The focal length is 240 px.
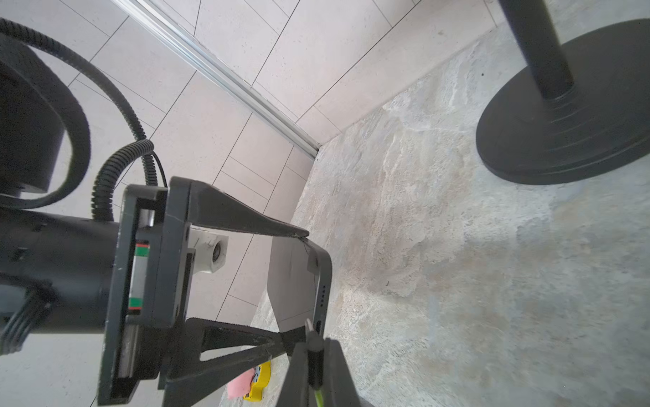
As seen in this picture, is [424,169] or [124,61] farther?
[124,61]

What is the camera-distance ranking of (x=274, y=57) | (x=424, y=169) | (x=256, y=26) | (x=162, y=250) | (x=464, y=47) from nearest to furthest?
(x=162, y=250)
(x=424, y=169)
(x=464, y=47)
(x=256, y=26)
(x=274, y=57)

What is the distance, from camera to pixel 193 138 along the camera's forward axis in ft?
1.64

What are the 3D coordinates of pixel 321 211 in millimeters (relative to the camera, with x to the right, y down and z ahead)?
(-8, 15, 434)

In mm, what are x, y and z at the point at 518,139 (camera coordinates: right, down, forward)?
(148, -45, 192)

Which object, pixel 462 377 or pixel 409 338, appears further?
pixel 409 338

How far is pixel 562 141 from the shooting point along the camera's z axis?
168mm

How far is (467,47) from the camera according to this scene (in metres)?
0.33

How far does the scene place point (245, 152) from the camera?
0.56 m

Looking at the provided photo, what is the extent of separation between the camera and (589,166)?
15.7 cm

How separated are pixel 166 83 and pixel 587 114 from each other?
612 millimetres

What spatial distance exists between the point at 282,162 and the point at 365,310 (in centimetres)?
43.9

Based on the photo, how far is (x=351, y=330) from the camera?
246 mm

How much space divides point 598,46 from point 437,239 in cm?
16.5

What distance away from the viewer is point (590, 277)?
0.452 ft

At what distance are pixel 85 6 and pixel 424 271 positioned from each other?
0.67 meters

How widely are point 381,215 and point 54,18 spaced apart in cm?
61.0

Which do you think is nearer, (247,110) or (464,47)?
(464,47)

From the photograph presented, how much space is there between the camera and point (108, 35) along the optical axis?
0.44 meters

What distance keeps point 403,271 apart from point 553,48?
18.2 cm

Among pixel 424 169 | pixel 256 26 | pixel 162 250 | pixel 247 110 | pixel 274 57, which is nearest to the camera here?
pixel 162 250

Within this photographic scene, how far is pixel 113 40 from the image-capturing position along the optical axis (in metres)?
0.44

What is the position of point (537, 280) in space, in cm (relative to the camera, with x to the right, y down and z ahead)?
(13.4, 4.5, 15.4)
